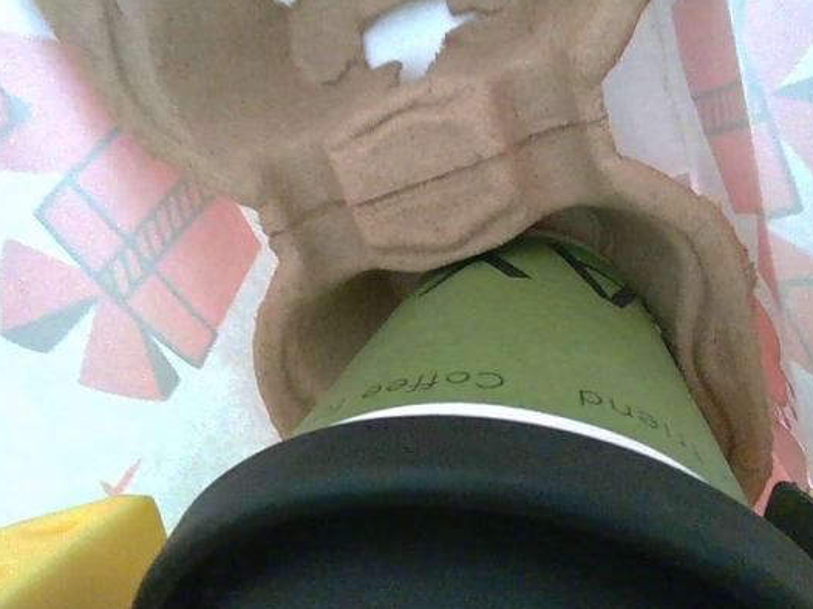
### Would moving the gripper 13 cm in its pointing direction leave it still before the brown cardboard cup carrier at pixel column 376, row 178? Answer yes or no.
no

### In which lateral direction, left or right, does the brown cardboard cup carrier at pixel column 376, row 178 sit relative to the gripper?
Easy: left.

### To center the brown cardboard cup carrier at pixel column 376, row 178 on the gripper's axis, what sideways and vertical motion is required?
Move the gripper 2.0 cm to the left and 3.5 cm up.

